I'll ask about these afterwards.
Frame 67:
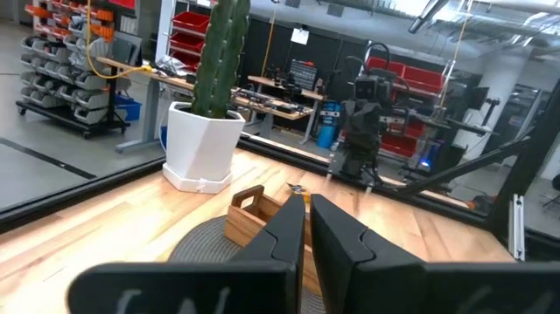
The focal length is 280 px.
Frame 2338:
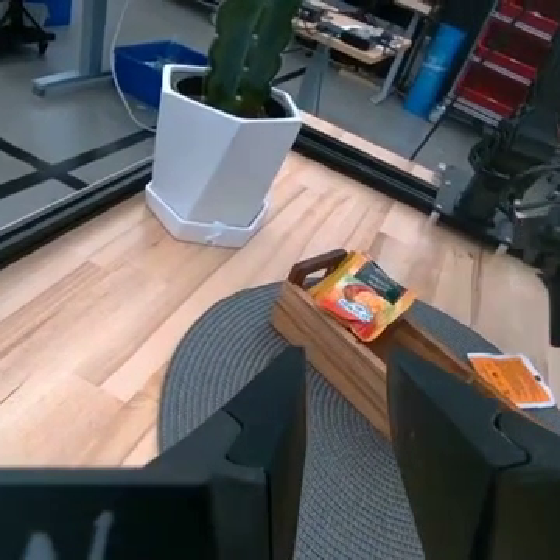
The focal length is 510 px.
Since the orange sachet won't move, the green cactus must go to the right in the image to meet it.
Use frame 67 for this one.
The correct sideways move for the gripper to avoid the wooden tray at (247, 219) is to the right.
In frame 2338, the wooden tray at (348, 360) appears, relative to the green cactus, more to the right.
